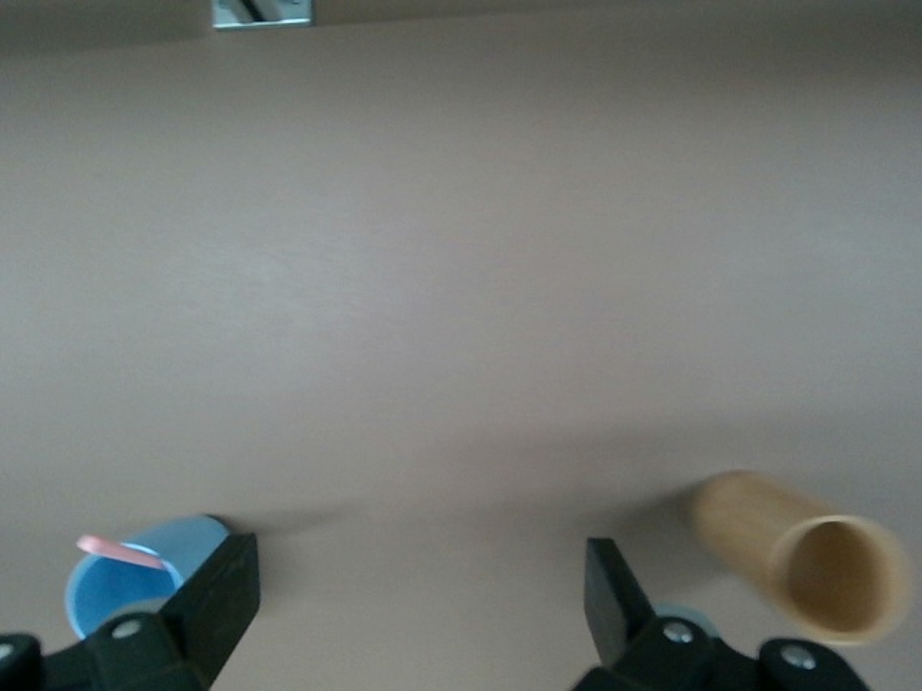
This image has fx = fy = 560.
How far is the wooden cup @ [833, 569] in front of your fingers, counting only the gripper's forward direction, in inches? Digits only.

8.5

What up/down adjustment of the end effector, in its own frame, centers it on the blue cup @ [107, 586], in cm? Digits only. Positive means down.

14.2

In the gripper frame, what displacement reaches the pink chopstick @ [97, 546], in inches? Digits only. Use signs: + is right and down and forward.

(-8.9, 3.6, 7.4)

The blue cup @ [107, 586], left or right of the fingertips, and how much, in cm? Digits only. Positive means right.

-24.9

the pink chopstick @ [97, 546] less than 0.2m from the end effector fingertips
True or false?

False

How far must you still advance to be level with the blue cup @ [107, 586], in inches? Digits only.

9.0

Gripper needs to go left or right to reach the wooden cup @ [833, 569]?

right

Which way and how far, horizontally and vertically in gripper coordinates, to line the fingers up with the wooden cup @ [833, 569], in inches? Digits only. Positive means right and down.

(10.9, 5.0)

